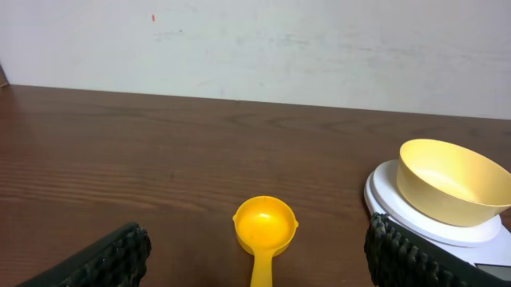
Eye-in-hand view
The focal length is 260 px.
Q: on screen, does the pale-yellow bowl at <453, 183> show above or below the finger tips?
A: In the camera image, the pale-yellow bowl at <453, 183> is above the finger tips.
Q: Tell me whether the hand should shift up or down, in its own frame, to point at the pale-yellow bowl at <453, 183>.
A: Go down.
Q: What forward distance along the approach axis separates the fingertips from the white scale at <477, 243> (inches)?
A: Roughly 4.8 inches ahead of the tips.
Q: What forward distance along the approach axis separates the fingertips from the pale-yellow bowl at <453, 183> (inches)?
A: Roughly 8.0 inches ahead of the tips.
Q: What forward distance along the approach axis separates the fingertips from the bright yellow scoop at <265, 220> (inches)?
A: Roughly 6.1 inches ahead of the tips.
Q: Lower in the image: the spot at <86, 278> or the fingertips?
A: The spot at <86, 278> is lower in the image.
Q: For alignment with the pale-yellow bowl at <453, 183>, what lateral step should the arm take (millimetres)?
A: Maybe 251 millimetres right.
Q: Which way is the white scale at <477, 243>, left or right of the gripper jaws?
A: Right, judging by the image.
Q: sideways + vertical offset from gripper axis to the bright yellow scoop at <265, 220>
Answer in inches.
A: You'd move 0.4 inches right and 5.3 inches down.
